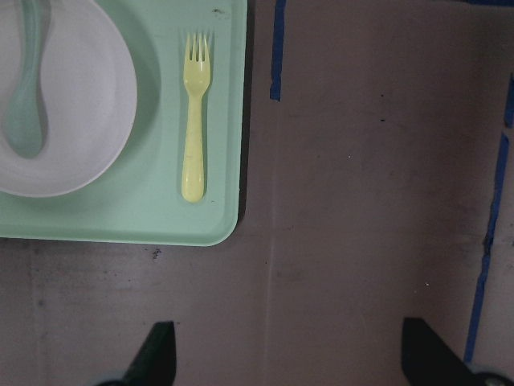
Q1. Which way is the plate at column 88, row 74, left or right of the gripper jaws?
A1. Left.

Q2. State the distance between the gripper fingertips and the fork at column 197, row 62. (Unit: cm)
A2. 27.2 cm.

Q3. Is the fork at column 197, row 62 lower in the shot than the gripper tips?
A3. No.

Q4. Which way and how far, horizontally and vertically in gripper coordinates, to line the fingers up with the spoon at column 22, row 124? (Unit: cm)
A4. 24.0 cm to the left, 10.1 cm up.

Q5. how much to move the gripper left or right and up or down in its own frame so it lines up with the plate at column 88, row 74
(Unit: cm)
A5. 17.3 cm to the left, 14.8 cm up.

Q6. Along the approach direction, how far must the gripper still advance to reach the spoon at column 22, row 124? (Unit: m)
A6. 0.209 m.

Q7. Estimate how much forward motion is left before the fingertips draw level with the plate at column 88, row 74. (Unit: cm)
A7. 20.9 cm.

